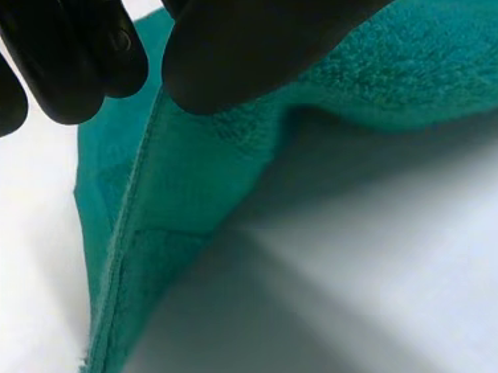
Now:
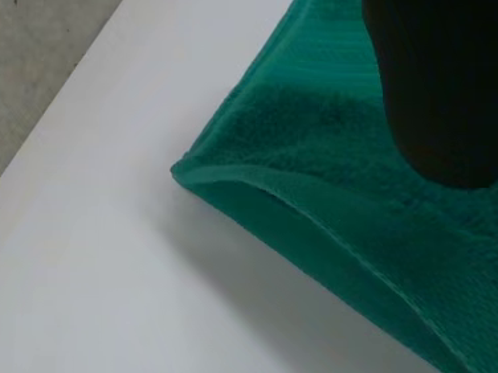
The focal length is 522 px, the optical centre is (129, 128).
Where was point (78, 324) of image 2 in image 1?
out of view
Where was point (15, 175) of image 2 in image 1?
out of view
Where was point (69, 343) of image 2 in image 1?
out of view
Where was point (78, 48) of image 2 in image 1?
out of view
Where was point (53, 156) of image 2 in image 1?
out of view
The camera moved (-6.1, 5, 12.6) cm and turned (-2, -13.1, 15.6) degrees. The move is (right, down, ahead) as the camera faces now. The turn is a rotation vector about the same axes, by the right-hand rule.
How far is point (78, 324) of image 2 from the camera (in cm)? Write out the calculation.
Match in image 1: out of view, so can't triangulate
Estimated depth ≈ 28.5 cm
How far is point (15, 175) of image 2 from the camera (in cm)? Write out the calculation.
Match in image 1: out of view, so can't triangulate
Estimated depth ≈ 57.3 cm
